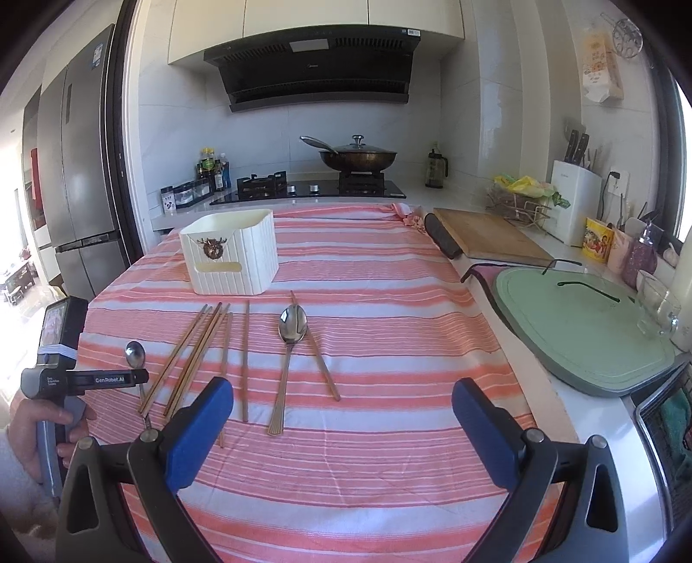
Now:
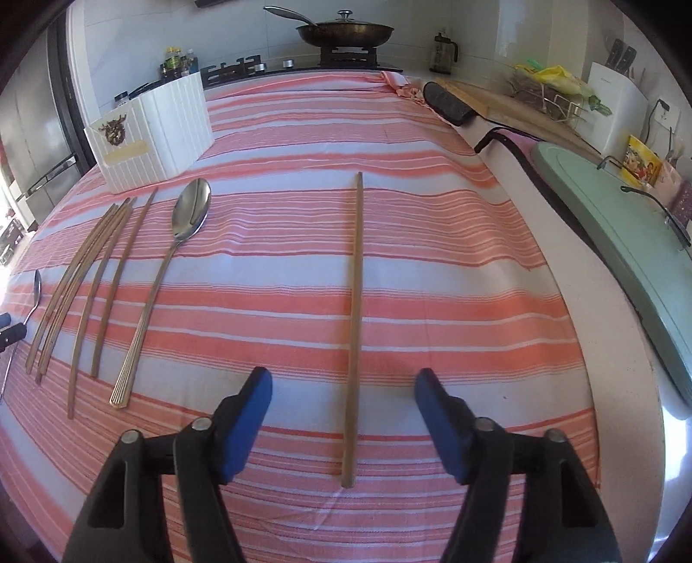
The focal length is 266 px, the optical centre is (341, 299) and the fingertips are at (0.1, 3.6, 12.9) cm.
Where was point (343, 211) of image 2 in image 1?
[388, 332]
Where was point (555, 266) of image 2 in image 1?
[504, 348]
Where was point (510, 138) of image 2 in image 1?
[481, 274]
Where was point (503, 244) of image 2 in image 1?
[475, 342]
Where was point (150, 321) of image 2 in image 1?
[287, 390]
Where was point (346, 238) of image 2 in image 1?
[394, 347]
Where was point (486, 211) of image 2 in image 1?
[466, 324]
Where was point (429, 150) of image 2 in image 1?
[432, 284]
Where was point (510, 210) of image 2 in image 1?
[481, 320]
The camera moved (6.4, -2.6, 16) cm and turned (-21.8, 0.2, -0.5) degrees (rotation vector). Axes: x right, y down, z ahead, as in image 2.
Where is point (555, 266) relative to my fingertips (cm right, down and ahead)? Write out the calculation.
Same point in image 1: (504, 348)
Lens distortion: too large to triangulate
Depth by eye: about 14.0 cm
Right of the camera: about 15.0 cm
Down from the camera: about -2.3 cm
From the fingertips = (right, down, depth) - fingertips = (15.0, -2.3, 14.0) - (0.1, 3.6, 12.9) = (14.9, -5.9, 1.1) cm
Between the fingers? no
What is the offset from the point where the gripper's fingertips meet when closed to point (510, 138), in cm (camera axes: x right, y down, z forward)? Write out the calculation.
Same point in image 1: (481, 274)
Lens distortion: too large to triangulate
Depth by eye: about 17.8 cm
Right of the camera: about 15.9 cm
Down from the camera: about -15.1 cm
From the fingertips = (right, down, depth) - fingertips = (15.9, -15.1, 17.8) - (0.1, 3.6, 12.9) = (15.8, -18.7, 4.9) cm
Between the fingers? no
